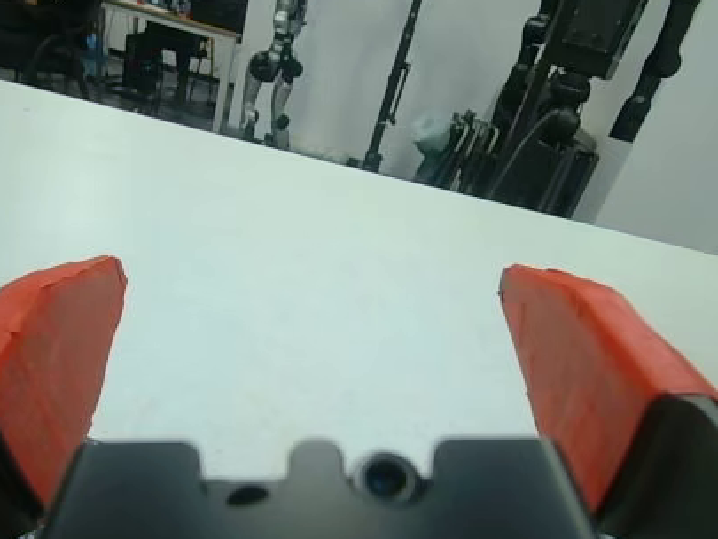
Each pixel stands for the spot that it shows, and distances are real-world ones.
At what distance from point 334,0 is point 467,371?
3.26 metres

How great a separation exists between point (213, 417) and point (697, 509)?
0.553 feet

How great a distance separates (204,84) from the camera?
131.19 inches

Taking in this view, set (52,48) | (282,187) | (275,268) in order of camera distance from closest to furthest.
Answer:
1. (275,268)
2. (282,187)
3. (52,48)

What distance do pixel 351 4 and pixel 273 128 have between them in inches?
36.57

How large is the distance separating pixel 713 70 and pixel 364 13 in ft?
5.84

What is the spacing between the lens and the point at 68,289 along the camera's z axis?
0.310 feet

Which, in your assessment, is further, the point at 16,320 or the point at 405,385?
the point at 405,385

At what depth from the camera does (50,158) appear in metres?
0.42

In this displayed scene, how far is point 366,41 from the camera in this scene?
3.22 metres

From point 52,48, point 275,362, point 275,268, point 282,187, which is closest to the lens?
point 275,362

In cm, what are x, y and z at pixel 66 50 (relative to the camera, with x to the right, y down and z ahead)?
(-136.9, -102.3, 250.1)

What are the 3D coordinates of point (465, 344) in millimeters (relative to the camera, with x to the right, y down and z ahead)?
(66, 47, 334)

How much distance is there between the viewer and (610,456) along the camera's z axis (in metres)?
0.08

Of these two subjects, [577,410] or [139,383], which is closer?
[577,410]

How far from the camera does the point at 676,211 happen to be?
297.0 centimetres

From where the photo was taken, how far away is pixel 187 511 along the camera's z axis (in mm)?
49

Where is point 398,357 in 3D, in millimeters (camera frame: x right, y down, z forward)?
(21, 49, 293)

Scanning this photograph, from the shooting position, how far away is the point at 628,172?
9.603 feet

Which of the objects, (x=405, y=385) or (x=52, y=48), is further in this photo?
(x=52, y=48)

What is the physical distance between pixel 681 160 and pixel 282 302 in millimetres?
3123

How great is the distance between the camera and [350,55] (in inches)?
127.80

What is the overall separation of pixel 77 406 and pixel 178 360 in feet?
0.46
